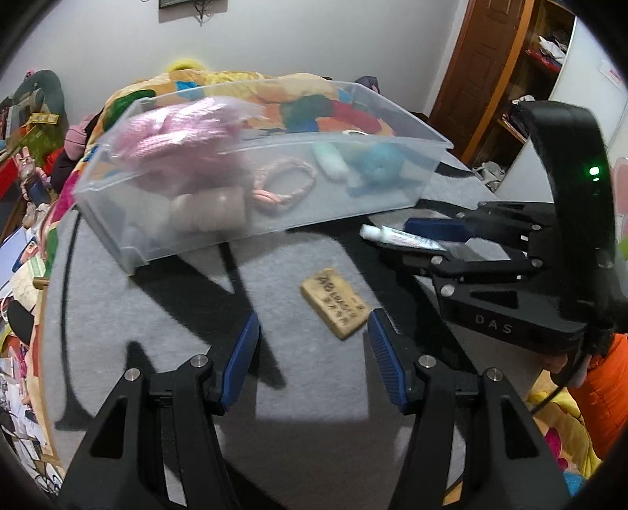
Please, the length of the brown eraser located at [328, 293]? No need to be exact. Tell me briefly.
About 4 cm, I think.
